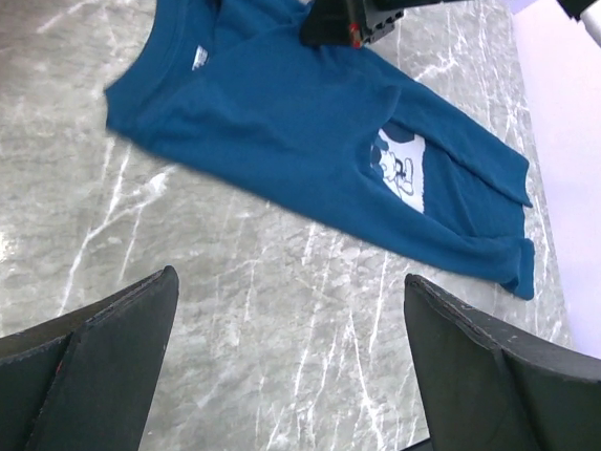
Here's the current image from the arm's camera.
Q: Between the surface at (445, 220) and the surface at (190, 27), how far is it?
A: About 0.372 m.
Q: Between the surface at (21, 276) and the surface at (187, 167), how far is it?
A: About 0.140 m.
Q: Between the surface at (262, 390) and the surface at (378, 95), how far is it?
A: About 0.347 m.
